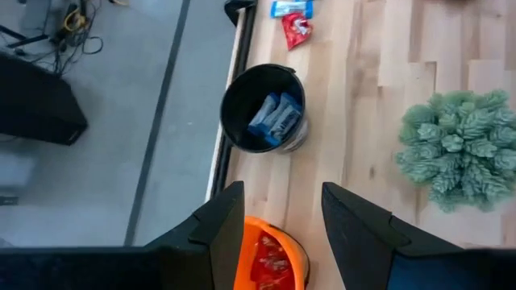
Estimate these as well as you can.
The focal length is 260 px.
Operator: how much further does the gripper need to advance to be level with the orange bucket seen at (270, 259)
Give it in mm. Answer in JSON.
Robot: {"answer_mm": 251}
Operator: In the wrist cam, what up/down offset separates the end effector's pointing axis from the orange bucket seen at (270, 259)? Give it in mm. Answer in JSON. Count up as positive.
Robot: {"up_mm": -271}
